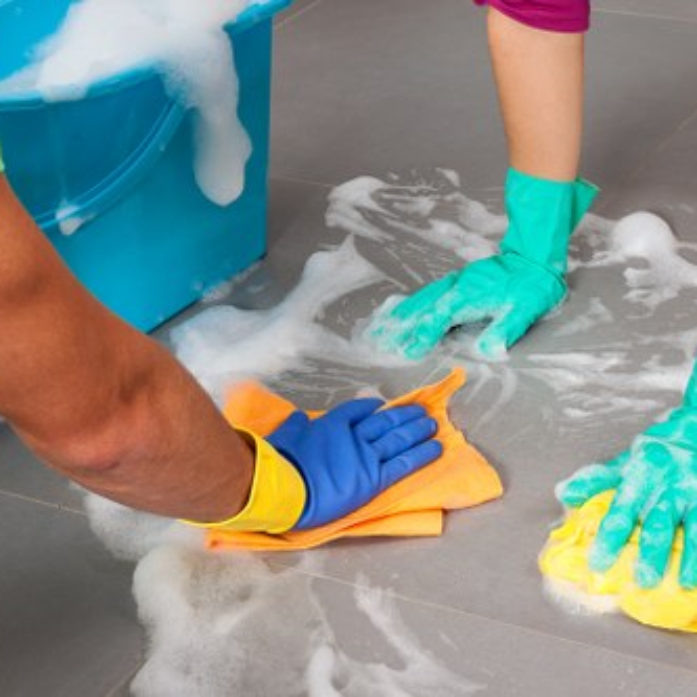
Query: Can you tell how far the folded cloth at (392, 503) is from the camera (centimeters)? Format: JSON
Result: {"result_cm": 169.0}
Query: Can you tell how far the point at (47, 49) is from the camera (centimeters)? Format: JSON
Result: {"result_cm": 190.9}
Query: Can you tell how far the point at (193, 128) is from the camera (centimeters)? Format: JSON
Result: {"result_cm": 191.2}
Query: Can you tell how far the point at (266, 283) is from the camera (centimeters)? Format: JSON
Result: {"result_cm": 205.4}
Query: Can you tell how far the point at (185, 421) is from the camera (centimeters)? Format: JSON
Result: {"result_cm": 144.4}
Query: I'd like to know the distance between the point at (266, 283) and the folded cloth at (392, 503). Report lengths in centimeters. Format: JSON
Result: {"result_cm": 43.5}
